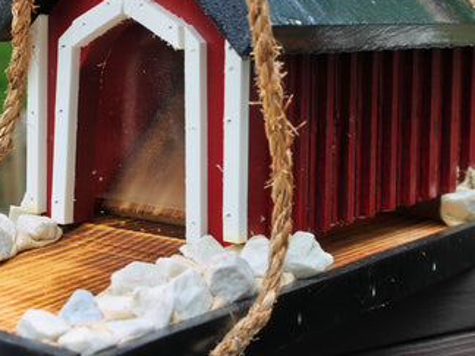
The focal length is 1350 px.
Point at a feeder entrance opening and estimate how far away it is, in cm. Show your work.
Position in the image: (132, 126)
Edges: (126, 21), (137, 217)
Apparent span = √((137 - 126)² + (217 - 21)²) = 196 px
Actual span ≈ 9.2 cm
Depth = focal length · actual span / apparent span = 1350 · 9.2 / 196 = 63.4 cm
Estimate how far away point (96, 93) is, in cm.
62.6
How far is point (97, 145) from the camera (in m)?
0.64
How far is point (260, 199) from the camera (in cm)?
54.9
